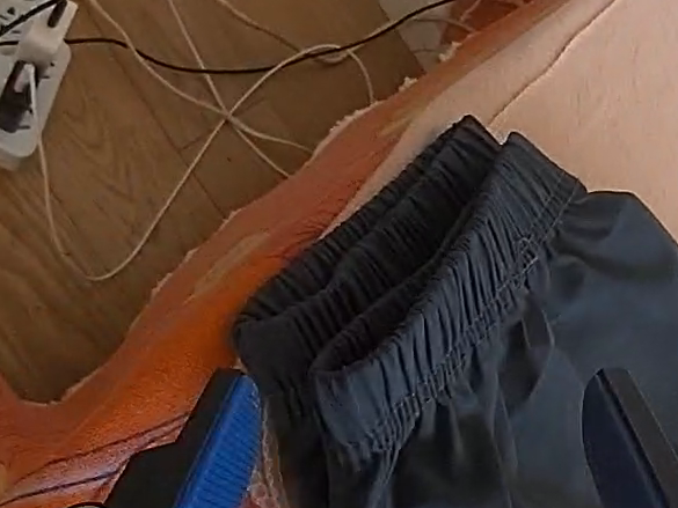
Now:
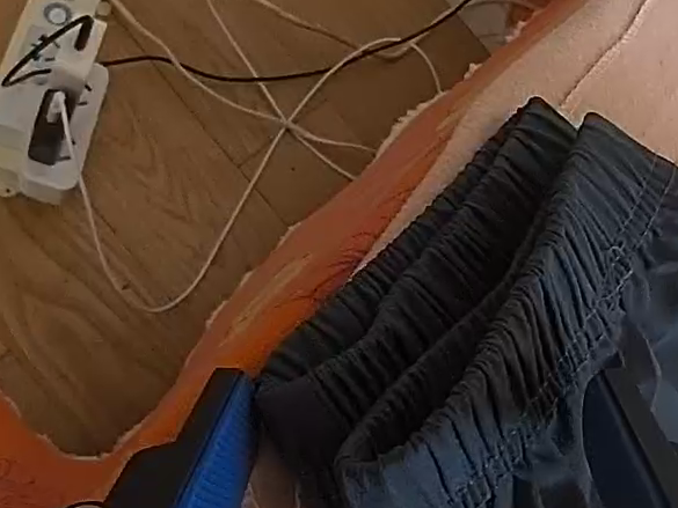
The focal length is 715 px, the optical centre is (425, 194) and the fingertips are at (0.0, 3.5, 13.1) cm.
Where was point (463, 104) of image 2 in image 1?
[403, 115]
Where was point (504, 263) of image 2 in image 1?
[435, 244]
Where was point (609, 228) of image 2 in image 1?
[521, 224]
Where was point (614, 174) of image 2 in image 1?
[529, 182]
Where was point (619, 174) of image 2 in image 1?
[533, 183]
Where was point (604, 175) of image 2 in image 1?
[521, 182]
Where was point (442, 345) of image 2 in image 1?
[384, 301]
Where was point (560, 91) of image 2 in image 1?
[489, 112]
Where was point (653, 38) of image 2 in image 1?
[573, 74]
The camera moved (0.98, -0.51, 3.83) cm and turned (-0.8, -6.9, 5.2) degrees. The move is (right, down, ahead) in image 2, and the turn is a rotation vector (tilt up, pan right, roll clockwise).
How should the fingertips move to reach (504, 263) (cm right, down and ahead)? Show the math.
Match in image 1: (435, 244)
Lens distortion: small
Corrected for the turn = (435, 244) rotated by (0.8, 6.9, -5.2) degrees = (526, 229)
Disparity in y = 229 - 263 = -34 px
Pixels from centre = 229 - 194 = 35 px
Depth = (focal length * move down - pixels from centre * move ahead) / disparity = (715 * (-0.51) - 35 * 3.83) / (-34) = (-364.65 - 134.05) / (-34) = -498.7 / (-34) = 14.7 cm
Right of the camera = (x - centre x) * depth / focal length = (504 - 425) * 14.7 / 715 = 1.6 cm
Down from the camera = (y - centre y) * depth / focal length = (263 - 194) * 14.7 / 715 = 1.4 cm
From the fingertips = (right, down, depth) - fingertips = (1.6, 1.4, 14.7) - (0.0, 3.5, 13.1) = (1.6, -2.1, 1.6) cm
Between the fingers? no
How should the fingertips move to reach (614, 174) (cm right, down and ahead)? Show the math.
Match in image 1: (529, 182)
Lens distortion: small
Corrected for the turn = (529, 182) rotated by (0.8, 6.9, -5.2) degrees = (617, 158)
Disparity in y = 158 - 174 = -16 px
Pixels from centre = 158 - 194 = -36 px
Depth = (focal length * move down - pixels from centre * move ahead) / disparity = (715 * (-0.51) - (-36) * 3.83) / (-16) = (-364.65 - (-137.88)) / (-16) = -226.77 / (-16) = 14.2 cm
Right of the camera = (x - centre x) * depth / focal length = (614 - 425) * 14.2 / 715 = 3.8 cm
Down from the camera = (y - centre y) * depth / focal length = (174 - 194) * 14.2 / 715 = -0.4 cm
From the fingertips = (right, down, depth) - fingertips = (3.8, -0.4, 14.2) - (0.0, 3.5, 13.1) = (3.8, -3.9, 1.1) cm
Between the fingers? no
